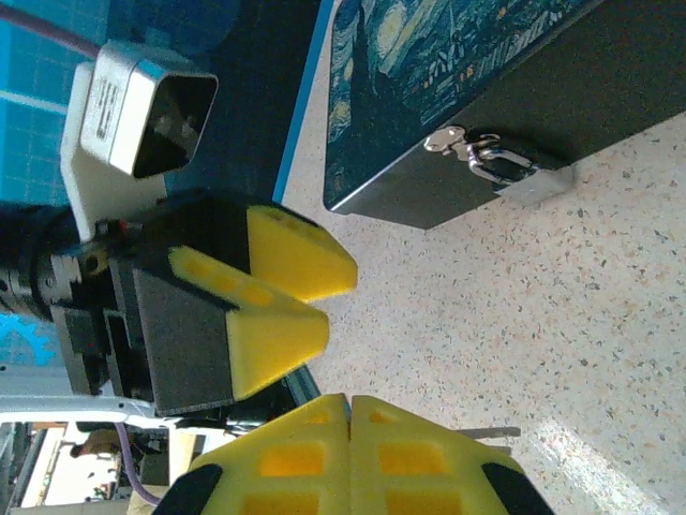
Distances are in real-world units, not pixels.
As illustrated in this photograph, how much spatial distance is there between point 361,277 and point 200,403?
0.272 m

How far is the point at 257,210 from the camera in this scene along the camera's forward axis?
8.01 inches

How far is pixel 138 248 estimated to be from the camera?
0.521 feet

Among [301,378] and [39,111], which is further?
[39,111]

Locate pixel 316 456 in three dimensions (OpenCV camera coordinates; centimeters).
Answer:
(-0.5, 3.2, 6.9)

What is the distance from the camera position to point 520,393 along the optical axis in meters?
0.229

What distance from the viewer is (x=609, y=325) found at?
7.55 inches

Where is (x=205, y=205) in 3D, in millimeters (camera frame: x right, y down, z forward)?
(-67, -27, 202)

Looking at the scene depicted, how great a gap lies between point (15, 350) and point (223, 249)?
673 millimetres

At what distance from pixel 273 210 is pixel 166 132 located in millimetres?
66

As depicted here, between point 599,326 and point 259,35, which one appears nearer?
point 599,326

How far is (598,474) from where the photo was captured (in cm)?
18.6

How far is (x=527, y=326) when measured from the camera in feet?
0.759

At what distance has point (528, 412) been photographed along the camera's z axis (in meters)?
0.223

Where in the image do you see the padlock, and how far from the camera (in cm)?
(504,165), 21.0 cm

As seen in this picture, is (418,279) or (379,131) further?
(418,279)

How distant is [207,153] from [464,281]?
579 mm

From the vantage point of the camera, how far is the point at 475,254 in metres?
0.277
